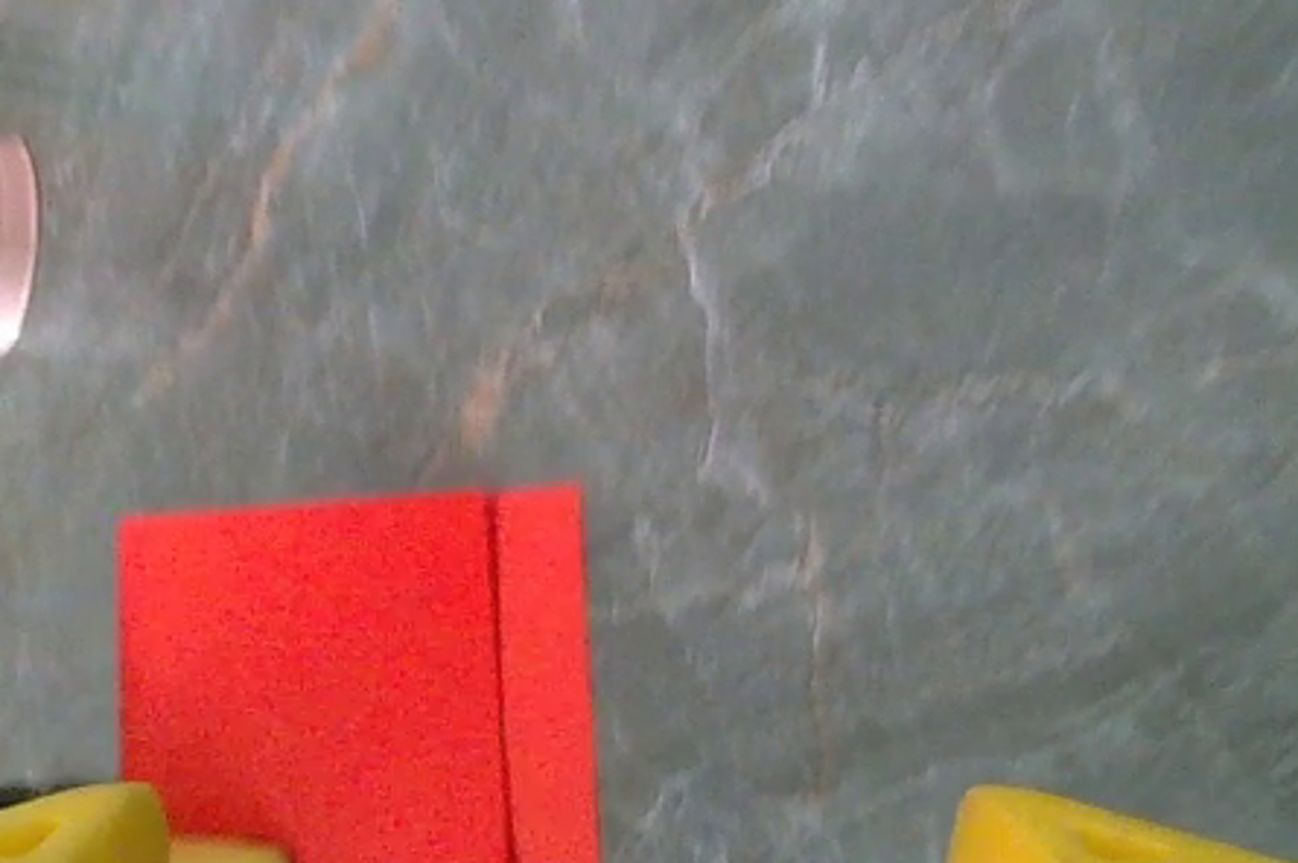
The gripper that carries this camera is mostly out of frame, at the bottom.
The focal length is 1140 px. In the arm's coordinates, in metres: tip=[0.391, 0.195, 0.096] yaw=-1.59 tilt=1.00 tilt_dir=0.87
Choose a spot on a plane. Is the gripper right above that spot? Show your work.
Plane: pixel (342, 774)
Spot straight below the gripper: (1034, 735)
Offset right in the image ≈ -0.127 m
Offset up in the image ≈ -0.021 m
Image right, in the arm's axes = (cos(yaw), sin(yaw)) = (cos(-1.59), sin(-1.59)) = (-0.019, -1.000)
Image up, in the arm's axes = (-sin(yaw), cos(yaw)) = (1.000, -0.019)
Move = offset right * image right + offset up * image up = -0.127 * (-0.019, -1.000) + (-0.021) * (1.000, -0.019) = (-0.019, 0.127) m
Goal = tip + move = (0.391, 0.195) + (-0.019, 0.127) = (0.372, 0.322) m
Length of the move = sqrt((-0.019)^2 + 0.127^2) = 0.128 m
Lined up (within 0.02 m)? 0.128 >= 0.02, so no
